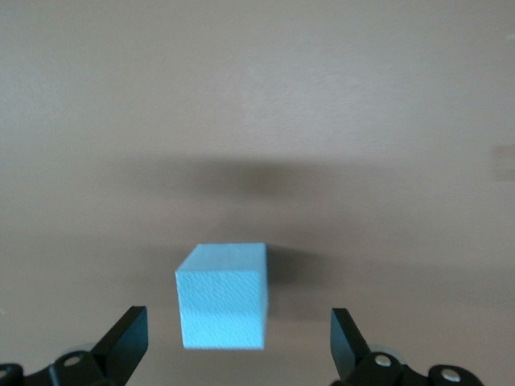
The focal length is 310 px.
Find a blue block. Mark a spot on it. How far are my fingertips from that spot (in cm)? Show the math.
Where the fingertips would meet: pixel (240, 314), depth ≈ 16.4 cm
Blue block: pixel (222, 289), depth ≈ 22.3 cm
Forward = object depth − fingertip depth = 22.3 − 16.4 = 5.9 cm
Right of the fingertips ≈ -1.7 cm
Down from the fingertips ≈ 0.5 cm
Total distance = √(forward² + right² + down²) = √(5.9² + (-1.7)² + 0.5²) = 6.2 cm
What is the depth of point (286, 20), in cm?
24.2
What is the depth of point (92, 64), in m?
0.260
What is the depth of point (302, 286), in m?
0.285
